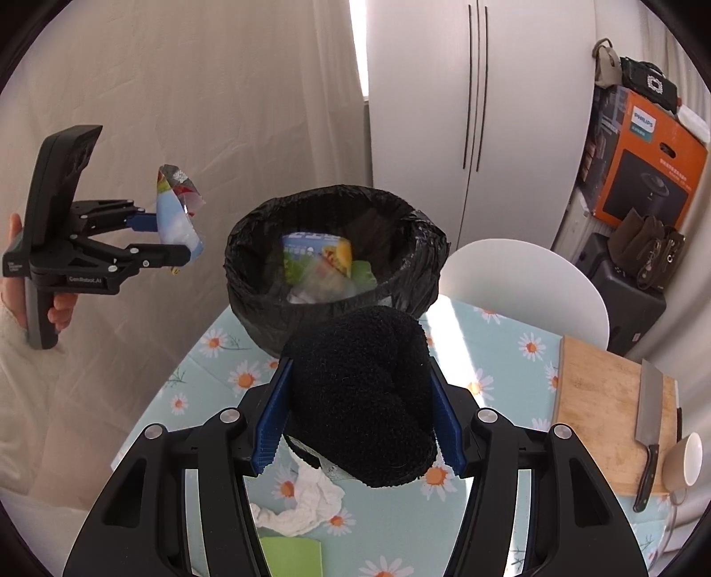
- Which object lies further away from the lens, the white chair located at 525,284 or the black sock located at 360,400? Answer in a sentence.
- Of the white chair located at 525,284 and the black sock located at 360,400, the more remote from the camera is the white chair.
- Which object lies further away from the lens, the daisy tablecloth located at 213,377 or the crumpled white tissue located at 302,506? Answer in a sentence.
- Of the daisy tablecloth located at 213,377 and the crumpled white tissue located at 302,506, the more remote from the camera is the daisy tablecloth.
- Which object lies further away from the lens, the surface at 515,221 or the surface at 547,203? Answer in a sentence.
- Of the surface at 515,221 and the surface at 547,203, the more remote from the camera is the surface at 515,221.
- Which object lies further away from the lens, the surface at 359,112 or the surface at 243,348? Answer in a sentence.
- Of the surface at 359,112 and the surface at 243,348, the more remote from the camera is the surface at 359,112.
